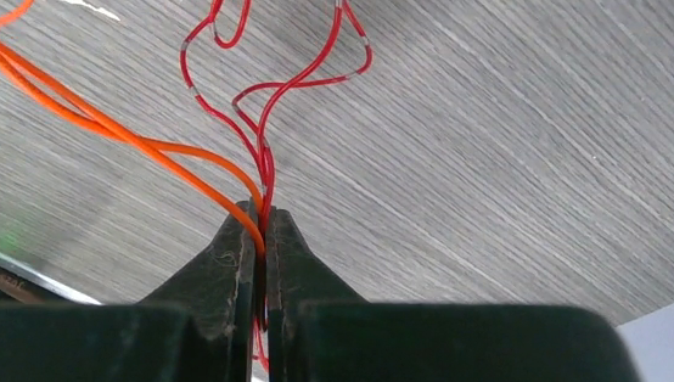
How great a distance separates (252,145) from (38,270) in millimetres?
148

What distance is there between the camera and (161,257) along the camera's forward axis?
252 mm

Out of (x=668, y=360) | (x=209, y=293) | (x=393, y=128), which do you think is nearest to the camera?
(x=209, y=293)

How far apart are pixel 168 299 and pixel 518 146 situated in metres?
0.164

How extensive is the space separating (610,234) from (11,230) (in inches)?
10.76

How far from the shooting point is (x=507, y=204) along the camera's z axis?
0.228m

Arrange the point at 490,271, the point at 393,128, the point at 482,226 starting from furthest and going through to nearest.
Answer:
the point at 490,271
the point at 482,226
the point at 393,128

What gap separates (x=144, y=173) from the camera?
21.5cm

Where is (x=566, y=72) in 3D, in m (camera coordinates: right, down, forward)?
(0.077, -0.041, 0.186)

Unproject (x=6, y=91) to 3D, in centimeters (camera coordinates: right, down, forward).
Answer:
(-12.7, -3.8, 18.6)

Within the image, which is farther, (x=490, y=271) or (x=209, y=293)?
(x=490, y=271)

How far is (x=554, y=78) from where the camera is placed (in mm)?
187

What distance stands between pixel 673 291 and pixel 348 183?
165 mm

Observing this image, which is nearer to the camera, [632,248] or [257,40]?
[257,40]

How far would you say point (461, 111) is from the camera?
196mm

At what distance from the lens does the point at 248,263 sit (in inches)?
3.86

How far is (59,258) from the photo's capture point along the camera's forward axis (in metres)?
0.253

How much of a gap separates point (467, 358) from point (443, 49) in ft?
0.520

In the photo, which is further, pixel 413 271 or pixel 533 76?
pixel 413 271

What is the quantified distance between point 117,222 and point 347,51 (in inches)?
5.30

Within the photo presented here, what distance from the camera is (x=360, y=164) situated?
21.3 centimetres

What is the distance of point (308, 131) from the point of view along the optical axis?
0.661 feet

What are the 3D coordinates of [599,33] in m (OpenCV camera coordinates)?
(0.084, -0.051, 0.177)
